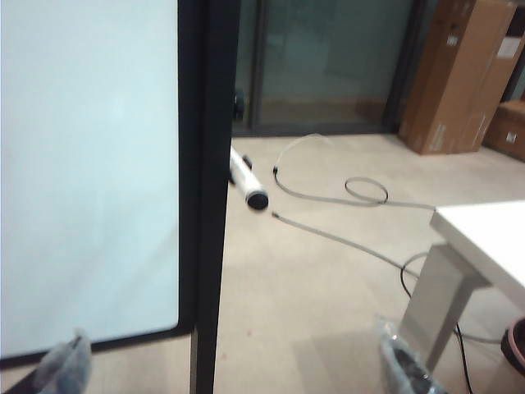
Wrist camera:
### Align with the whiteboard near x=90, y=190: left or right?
Left

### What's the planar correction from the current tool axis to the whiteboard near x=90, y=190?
Left: 12.2 centimeters; down: 5.6 centimeters

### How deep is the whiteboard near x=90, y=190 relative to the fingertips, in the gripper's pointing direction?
Around 16.8 centimeters

